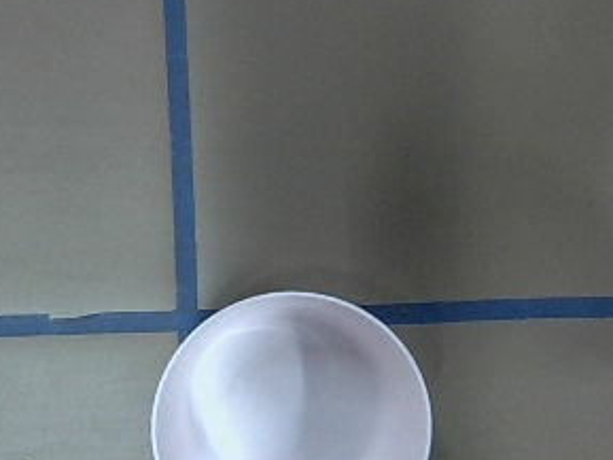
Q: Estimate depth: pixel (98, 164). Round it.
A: Close to 45 centimetres.
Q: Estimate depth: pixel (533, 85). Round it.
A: Close to 45 centimetres.
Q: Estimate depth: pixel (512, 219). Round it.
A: Close to 46 centimetres.
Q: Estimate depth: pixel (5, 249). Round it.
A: Close to 45 centimetres.
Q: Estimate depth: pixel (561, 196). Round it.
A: Close to 46 centimetres.
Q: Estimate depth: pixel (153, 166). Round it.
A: Close to 45 centimetres.
